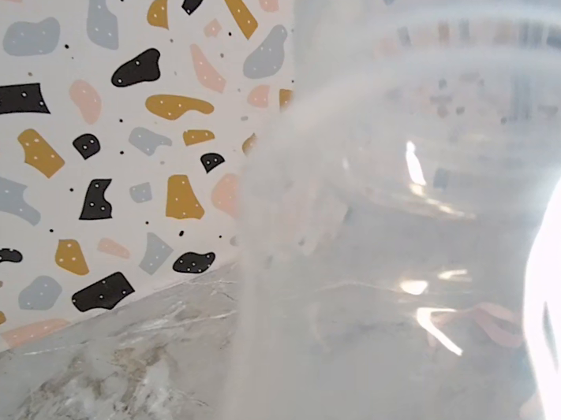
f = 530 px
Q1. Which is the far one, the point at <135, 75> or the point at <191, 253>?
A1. point at <191, 253>

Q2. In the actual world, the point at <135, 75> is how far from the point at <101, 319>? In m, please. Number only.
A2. 0.232

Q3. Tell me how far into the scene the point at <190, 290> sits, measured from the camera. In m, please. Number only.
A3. 0.644

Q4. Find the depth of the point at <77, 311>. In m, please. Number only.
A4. 0.654

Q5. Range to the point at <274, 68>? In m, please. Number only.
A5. 0.664

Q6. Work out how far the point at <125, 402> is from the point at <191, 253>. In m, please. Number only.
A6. 0.216

